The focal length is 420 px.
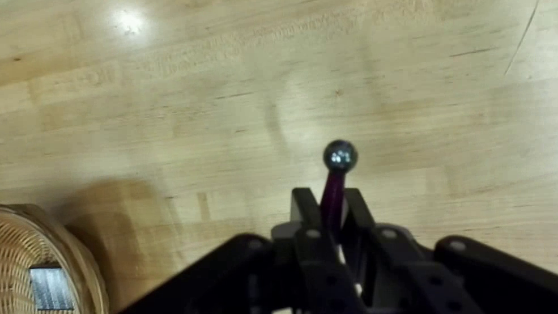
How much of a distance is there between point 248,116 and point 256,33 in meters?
0.069

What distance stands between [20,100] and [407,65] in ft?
1.242

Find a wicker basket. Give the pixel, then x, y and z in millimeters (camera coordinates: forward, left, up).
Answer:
[89,271], at (341, 161, -98)

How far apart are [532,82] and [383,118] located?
103 millimetres

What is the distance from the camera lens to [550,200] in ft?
1.024

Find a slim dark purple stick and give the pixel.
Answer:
[333,189]

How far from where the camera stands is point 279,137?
1.172 ft

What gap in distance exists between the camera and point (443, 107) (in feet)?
1.061

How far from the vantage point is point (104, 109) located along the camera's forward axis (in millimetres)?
398

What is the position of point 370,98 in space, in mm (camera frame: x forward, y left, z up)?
(335, -71, 46)

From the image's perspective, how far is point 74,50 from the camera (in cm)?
39.7

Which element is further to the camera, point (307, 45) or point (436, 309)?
point (307, 45)

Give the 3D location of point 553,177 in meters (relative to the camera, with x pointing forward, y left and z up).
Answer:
(0.311, -0.196, -0.015)

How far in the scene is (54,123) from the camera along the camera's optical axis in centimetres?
41.4

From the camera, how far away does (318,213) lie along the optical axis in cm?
14.4

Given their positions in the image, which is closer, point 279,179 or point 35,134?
point 279,179

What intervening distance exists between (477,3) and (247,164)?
0.696 feet

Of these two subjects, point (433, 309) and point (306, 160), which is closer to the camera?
point (433, 309)

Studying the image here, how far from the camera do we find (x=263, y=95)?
0.357 metres
